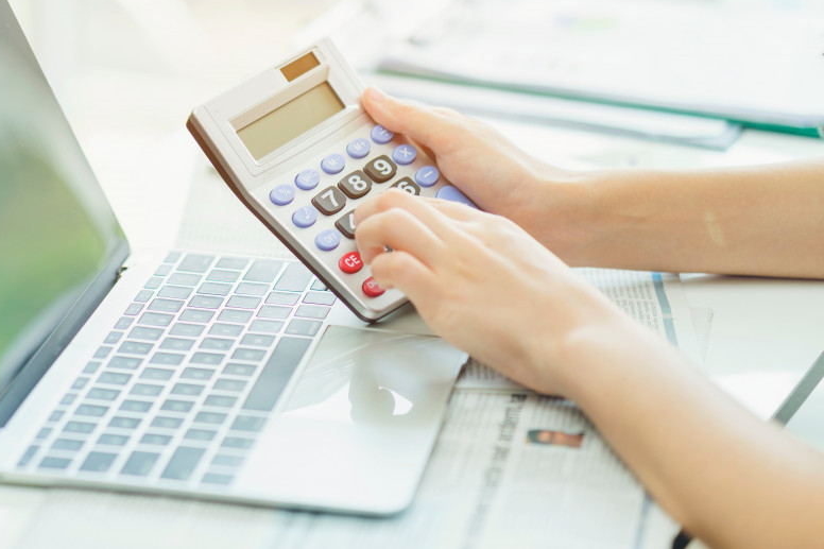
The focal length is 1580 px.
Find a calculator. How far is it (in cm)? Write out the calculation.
Position in the image: (315, 167)
Opposite edges: (252, 78), (407, 304)
Span in the image = √((407 − 252)² + (304 − 78)²) = 274 px
Physical span ≈ 14.5 cm
Distance from the camera = focal length × physical span ÷ span in the image = 1580 × 14.5 ÷ 274 = 83.6 cm
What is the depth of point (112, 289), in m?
0.836
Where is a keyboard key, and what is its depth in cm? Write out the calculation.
Position in the image: (276, 373)
Opposite edges: (252, 410), (299, 337)
Span in the image = √((299 − 252)² + (410 − 337)²) = 87 px
Physical span ≈ 4.1 cm
Distance from the camera = focal length × physical span ÷ span in the image = 1580 × 4.1 ÷ 87 = 74.5 cm
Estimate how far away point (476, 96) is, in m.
1.122
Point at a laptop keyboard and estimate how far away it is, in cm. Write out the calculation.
Position in the image: (186, 374)
Opposite edges: (40, 472), (310, 272)
Span in the image = √((310 − 40)² + (472 − 272)²) = 336 px
Physical span ≈ 15.9 cm
Distance from the camera = focal length × physical span ÷ span in the image = 1580 × 15.9 ÷ 336 = 74.8 cm
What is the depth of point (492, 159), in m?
0.865
